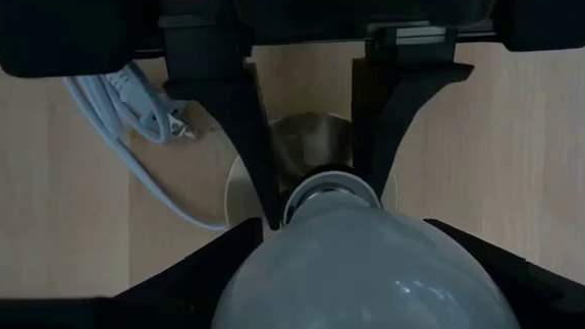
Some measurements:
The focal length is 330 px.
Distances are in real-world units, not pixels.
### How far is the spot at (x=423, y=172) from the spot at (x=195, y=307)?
They're about 172 mm apart.

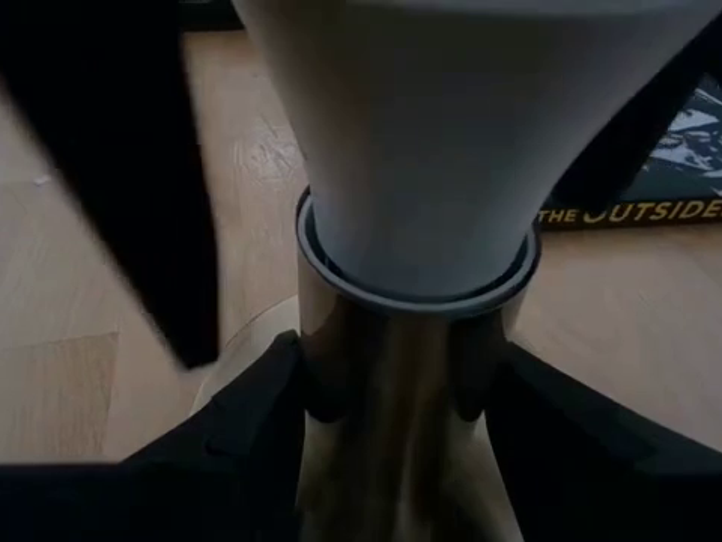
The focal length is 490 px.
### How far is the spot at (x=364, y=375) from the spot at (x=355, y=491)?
They're about 40 mm apart.

